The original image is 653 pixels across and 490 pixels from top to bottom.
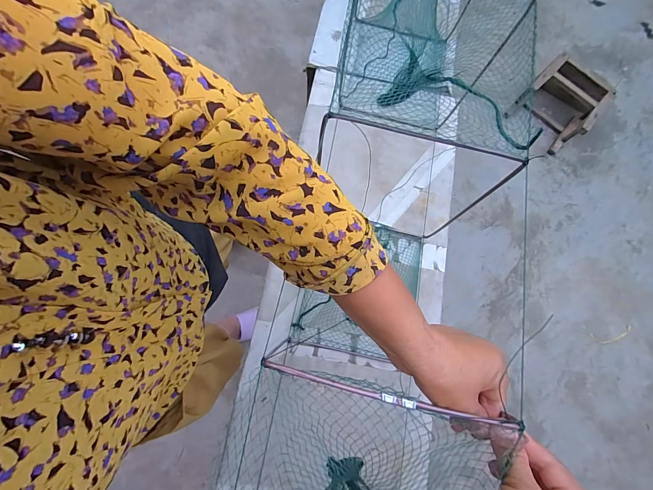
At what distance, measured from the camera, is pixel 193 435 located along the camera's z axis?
3.490ft

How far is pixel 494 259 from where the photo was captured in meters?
1.302

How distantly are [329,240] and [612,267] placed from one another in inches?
65.93

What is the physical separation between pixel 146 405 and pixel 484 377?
27.4cm

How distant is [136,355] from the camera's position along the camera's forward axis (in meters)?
0.260

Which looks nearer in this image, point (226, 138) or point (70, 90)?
point (70, 90)

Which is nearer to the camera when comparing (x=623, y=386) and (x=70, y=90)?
(x=70, y=90)

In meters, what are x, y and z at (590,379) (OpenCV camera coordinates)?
(0.998, 0.506, 1.191)

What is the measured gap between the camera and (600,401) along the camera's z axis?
1.160 meters

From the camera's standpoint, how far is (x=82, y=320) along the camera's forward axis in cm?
21.0

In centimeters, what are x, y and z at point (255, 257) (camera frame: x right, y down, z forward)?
(-27.5, 4.7, 122.5)

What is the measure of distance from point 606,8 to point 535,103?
0.956m

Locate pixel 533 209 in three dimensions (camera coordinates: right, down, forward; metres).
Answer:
(0.907, -0.155, 1.380)

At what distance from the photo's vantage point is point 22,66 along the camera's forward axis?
0.385ft

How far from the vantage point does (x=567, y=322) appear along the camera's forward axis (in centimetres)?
125.6

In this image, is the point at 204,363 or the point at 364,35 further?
the point at 364,35

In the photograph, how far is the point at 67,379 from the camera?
0.673 ft

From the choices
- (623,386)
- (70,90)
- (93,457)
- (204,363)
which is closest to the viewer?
(70,90)

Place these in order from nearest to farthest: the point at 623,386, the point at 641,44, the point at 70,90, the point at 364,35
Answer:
1. the point at 70,90
2. the point at 364,35
3. the point at 623,386
4. the point at 641,44

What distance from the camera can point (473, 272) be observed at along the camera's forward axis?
128.3 cm

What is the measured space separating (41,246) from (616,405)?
5.472 feet

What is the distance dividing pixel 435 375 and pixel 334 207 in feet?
0.452

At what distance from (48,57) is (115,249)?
0.124m
